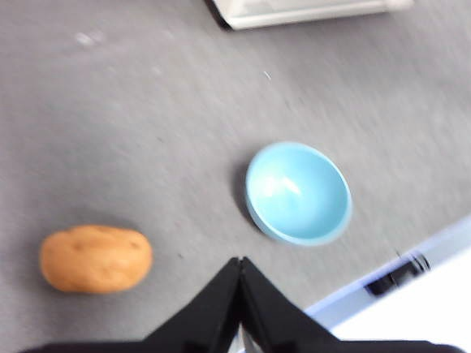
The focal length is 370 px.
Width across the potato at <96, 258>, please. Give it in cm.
5.9cm.

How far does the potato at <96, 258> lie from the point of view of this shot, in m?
0.311m.

